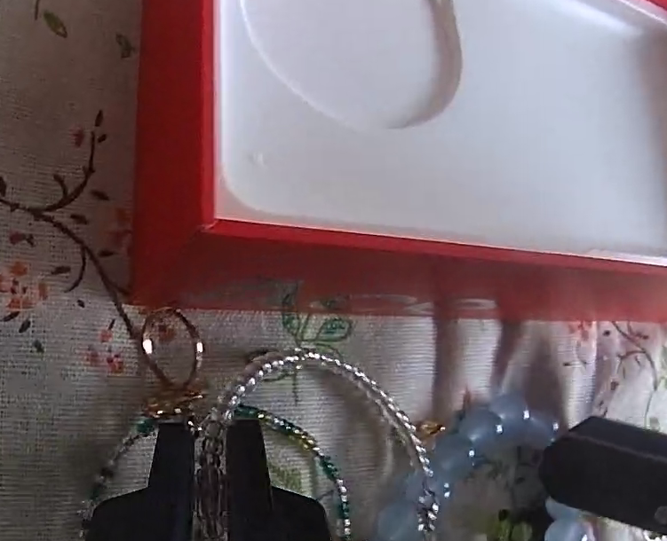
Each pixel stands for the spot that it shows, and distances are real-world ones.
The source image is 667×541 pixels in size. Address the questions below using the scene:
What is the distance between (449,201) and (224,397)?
0.061 metres

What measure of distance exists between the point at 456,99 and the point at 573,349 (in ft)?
0.286

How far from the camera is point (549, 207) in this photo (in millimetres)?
142

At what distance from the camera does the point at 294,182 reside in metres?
0.114

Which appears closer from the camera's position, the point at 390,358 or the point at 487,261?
the point at 487,261

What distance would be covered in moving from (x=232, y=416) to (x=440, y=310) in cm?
5.6

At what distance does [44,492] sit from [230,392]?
0.044 metres

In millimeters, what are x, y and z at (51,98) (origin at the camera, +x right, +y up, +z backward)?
(-59, 37, -126)

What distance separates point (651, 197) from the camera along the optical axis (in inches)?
6.36

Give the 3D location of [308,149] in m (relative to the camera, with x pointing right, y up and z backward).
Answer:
(-0.004, 0.022, -0.118)

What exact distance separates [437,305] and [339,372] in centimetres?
2.7

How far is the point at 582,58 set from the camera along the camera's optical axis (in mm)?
161

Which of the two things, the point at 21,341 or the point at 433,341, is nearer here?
the point at 21,341

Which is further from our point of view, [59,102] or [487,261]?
[59,102]

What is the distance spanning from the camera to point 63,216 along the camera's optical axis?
0.123 meters

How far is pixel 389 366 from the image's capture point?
157 millimetres

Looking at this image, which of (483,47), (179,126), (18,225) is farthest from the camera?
(483,47)

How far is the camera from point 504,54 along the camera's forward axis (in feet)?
0.487

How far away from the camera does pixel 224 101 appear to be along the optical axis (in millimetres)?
109

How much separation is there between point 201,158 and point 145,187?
0.134 ft

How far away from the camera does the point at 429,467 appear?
156mm

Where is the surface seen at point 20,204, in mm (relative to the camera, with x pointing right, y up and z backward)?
(-62, 13, -118)

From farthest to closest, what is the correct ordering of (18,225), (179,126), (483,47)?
(483,47) → (18,225) → (179,126)
